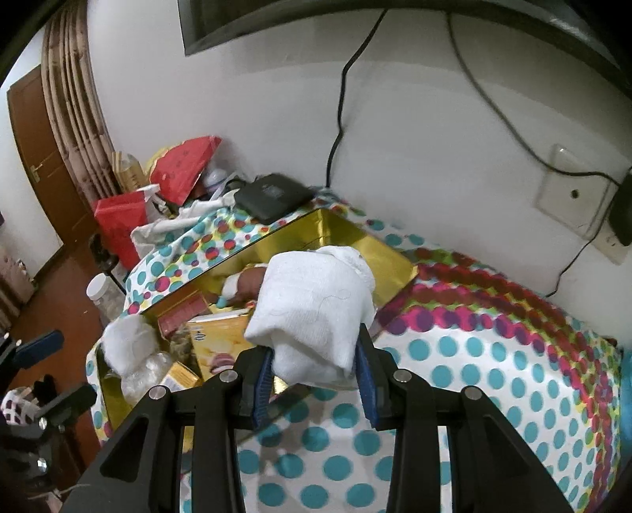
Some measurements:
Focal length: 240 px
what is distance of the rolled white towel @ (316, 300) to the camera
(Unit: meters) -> 0.097 meters
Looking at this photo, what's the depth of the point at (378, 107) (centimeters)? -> 25.1 centimeters
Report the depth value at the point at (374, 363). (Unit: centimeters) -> 8.4 centimeters
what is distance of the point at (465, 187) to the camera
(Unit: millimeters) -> 246 millimeters
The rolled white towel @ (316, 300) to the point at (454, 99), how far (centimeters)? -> 26.3 centimeters
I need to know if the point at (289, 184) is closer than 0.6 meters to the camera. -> Yes
